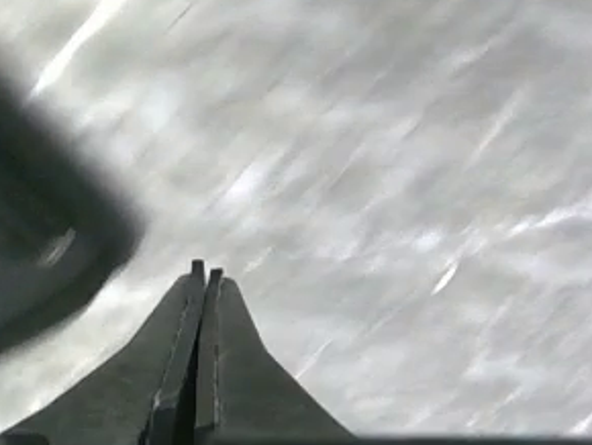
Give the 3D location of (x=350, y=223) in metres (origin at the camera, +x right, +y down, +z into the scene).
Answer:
(0.017, 0.000, 0.270)

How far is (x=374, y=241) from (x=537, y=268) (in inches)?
2.69

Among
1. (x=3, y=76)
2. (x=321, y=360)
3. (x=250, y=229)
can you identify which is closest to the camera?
(x=3, y=76)

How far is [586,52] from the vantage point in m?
0.26

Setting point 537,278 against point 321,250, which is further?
point 537,278

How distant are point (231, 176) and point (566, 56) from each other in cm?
11.2

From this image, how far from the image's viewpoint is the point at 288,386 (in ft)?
0.31

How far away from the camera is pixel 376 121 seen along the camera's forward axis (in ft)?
0.82

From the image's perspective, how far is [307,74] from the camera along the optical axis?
236 mm

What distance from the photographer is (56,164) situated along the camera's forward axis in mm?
229

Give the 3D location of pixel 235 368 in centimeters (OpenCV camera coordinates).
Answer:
(-0.7, 1.7, 9.7)

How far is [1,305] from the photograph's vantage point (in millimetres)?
239

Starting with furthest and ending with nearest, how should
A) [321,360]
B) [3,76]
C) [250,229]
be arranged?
[321,360] → [250,229] → [3,76]

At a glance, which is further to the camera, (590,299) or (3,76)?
(590,299)

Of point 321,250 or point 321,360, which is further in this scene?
point 321,360

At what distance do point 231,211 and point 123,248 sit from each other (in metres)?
0.04

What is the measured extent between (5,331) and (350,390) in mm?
133

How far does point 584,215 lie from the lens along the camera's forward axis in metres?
0.29

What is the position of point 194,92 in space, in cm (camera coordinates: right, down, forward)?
(-3.0, -3.8, 23.0)

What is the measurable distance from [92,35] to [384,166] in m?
0.10

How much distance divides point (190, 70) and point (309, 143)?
1.78 inches

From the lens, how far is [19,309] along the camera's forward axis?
0.794ft

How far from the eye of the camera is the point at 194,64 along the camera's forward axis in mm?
225
